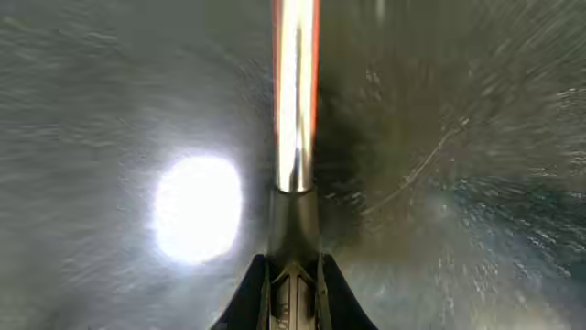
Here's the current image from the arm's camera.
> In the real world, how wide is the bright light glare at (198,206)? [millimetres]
Close to 34 mm.
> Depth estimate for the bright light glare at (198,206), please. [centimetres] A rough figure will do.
I'd say 11 cm.
